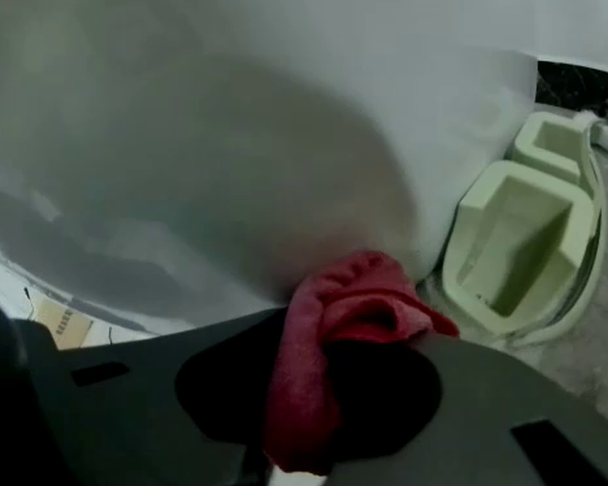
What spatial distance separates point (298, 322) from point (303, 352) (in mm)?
14

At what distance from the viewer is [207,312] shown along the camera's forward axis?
99mm

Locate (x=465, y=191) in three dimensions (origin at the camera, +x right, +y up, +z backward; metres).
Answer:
(0.138, 0.040, -0.135)

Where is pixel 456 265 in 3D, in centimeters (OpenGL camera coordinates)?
(14.1, -2.5, -15.6)

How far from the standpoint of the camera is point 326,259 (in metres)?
0.110

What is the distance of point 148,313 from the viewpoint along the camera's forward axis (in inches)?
3.45

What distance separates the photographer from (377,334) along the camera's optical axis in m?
0.078

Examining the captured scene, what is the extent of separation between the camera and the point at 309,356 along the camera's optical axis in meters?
0.084

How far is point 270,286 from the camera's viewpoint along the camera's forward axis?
0.343ft

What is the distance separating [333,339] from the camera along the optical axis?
0.281 ft

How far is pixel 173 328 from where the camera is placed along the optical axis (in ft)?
0.319

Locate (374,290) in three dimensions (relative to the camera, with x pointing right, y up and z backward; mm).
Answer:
(35, -24, -95)

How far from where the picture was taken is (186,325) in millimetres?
99
